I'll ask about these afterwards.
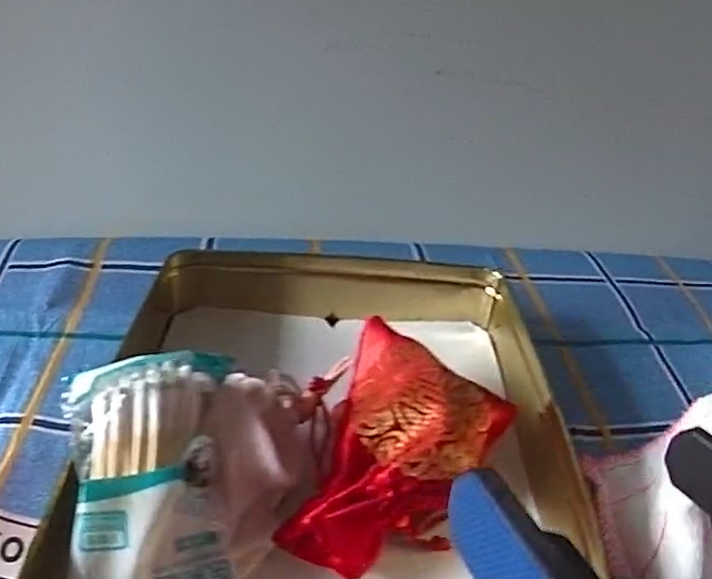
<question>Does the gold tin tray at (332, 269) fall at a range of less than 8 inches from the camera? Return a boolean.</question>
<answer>False</answer>
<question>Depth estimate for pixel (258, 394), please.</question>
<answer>9.1 inches</answer>
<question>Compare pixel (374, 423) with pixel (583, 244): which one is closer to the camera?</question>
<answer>Pixel (374, 423)</answer>
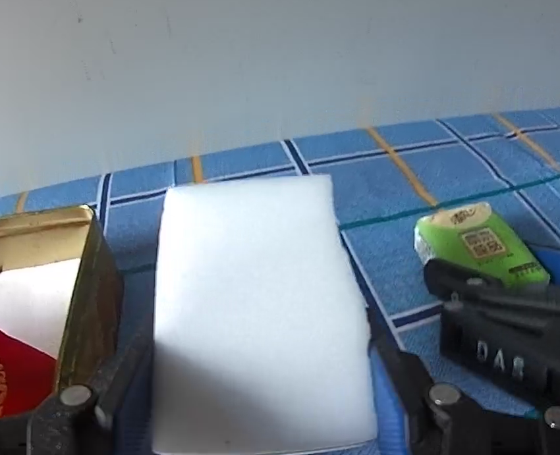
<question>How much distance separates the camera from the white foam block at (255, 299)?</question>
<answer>4.3 inches</answer>
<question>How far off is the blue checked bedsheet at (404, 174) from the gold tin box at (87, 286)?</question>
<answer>9.6 inches</answer>
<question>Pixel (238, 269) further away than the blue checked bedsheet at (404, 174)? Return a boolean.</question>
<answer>False</answer>
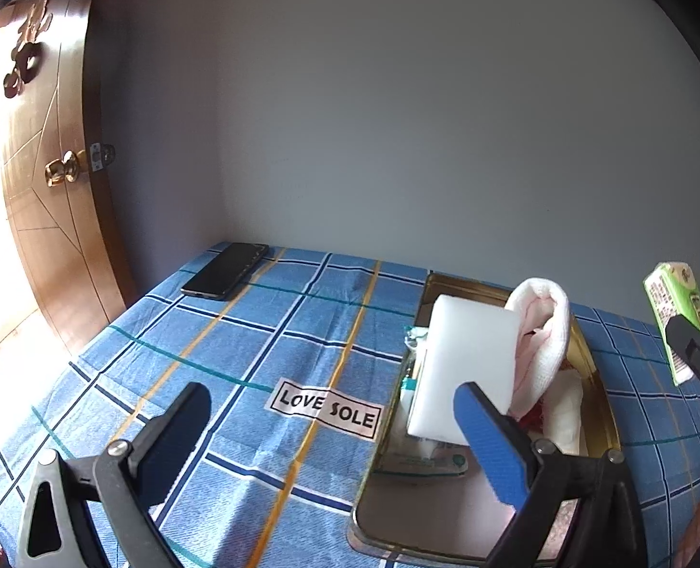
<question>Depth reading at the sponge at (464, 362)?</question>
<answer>6.2 inches</answer>
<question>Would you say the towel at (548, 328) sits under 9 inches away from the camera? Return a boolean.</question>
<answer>True</answer>
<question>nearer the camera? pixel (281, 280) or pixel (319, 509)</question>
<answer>Pixel (319, 509)</answer>
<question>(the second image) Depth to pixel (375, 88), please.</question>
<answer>13.6 inches</answer>
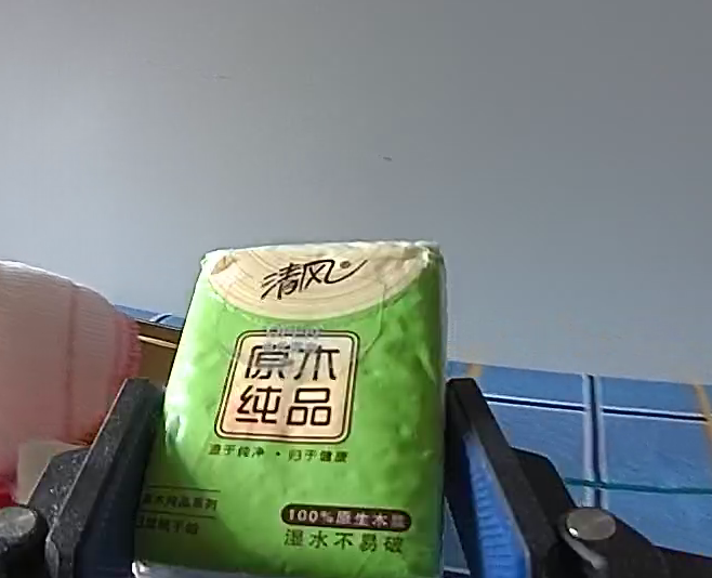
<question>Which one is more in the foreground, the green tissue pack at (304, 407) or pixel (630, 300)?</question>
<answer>The green tissue pack at (304, 407)</answer>
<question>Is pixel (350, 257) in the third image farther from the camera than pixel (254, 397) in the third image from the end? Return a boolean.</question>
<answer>True</answer>
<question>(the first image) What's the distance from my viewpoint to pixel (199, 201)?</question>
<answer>16.9 inches</answer>
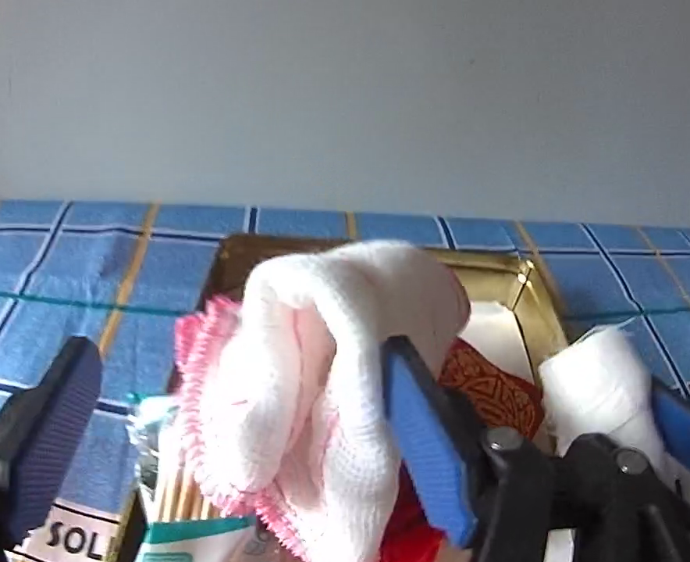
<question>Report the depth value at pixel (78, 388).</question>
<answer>3.5 inches</answer>
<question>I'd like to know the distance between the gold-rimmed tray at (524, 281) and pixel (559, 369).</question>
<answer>3.2 inches</answer>
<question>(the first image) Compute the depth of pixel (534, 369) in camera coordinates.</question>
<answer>10.9 inches</answer>
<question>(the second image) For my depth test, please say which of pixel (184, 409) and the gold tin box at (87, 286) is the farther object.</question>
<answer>The gold tin box at (87, 286)</answer>
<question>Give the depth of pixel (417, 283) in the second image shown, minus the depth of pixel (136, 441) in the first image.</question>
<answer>1.5 inches</answer>
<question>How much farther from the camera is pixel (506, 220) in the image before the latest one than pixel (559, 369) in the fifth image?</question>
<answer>10.1 inches</answer>
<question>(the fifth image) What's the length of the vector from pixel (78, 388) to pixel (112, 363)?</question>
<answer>7.3 inches</answer>
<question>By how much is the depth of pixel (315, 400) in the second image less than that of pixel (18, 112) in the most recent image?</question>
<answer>8.4 inches</answer>
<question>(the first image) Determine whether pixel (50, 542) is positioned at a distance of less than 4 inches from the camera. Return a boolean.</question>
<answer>False</answer>
